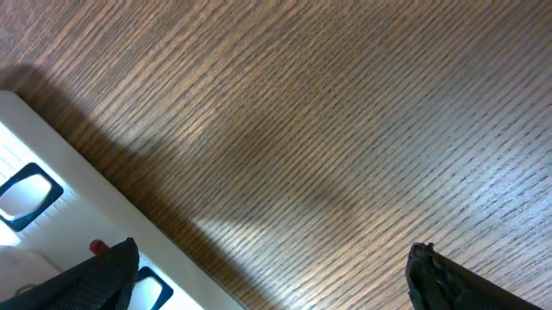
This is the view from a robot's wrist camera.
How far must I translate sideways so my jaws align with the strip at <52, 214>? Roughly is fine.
0.08 m left
